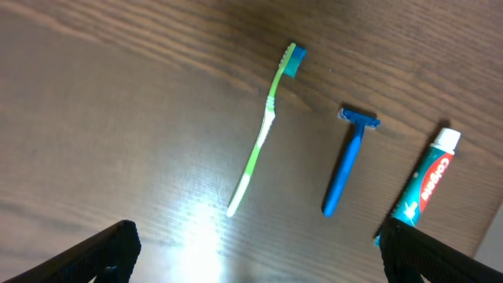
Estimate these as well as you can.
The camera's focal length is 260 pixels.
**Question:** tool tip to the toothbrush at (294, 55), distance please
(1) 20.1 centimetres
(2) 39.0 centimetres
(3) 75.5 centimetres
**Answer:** 1

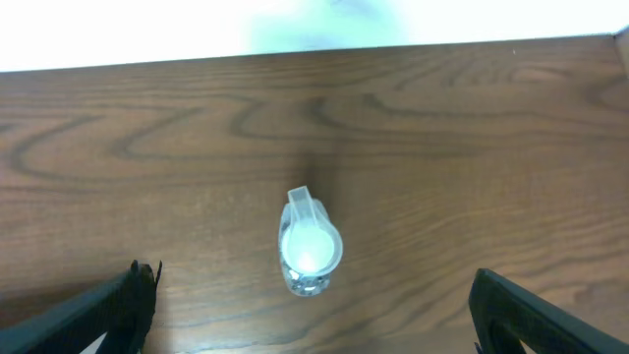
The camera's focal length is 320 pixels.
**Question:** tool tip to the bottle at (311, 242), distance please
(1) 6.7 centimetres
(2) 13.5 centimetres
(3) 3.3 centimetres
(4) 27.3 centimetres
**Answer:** 2

